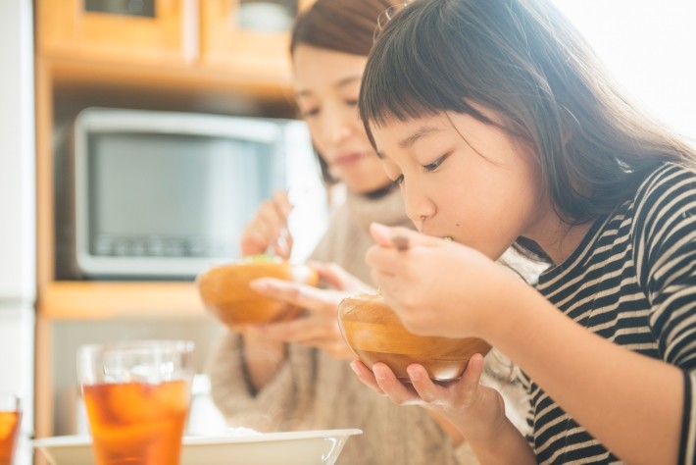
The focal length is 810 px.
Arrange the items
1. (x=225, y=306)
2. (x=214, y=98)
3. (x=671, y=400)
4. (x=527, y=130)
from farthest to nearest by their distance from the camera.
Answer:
(x=214, y=98)
(x=225, y=306)
(x=527, y=130)
(x=671, y=400)

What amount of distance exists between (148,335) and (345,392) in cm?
91

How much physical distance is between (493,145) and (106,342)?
1.78 meters

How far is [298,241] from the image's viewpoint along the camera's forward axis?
8.47 ft

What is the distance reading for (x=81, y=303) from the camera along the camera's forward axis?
7.42 ft

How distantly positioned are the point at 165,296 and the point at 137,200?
0.95 ft

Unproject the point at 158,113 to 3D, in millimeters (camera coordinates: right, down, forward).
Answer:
(-578, -363, 2465)

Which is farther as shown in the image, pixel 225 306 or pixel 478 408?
pixel 225 306

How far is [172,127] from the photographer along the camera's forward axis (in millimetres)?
2377

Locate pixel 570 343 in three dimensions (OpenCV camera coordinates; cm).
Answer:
(18, 9, 66)

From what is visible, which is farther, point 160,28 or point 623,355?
point 160,28

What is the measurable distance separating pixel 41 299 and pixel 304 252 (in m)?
0.79

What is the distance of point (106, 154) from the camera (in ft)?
7.62

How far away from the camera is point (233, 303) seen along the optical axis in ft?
4.22

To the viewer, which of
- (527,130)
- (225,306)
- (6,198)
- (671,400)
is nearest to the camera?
(671,400)

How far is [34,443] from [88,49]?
5.61ft

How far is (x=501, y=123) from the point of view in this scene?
889 mm

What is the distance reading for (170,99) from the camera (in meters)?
2.58

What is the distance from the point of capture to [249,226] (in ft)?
5.40

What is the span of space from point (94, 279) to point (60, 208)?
0.23 meters

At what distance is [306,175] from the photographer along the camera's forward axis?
2.54m

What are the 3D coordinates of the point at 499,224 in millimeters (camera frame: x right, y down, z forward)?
(168, -9, 896)

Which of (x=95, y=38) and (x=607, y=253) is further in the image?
(x=95, y=38)
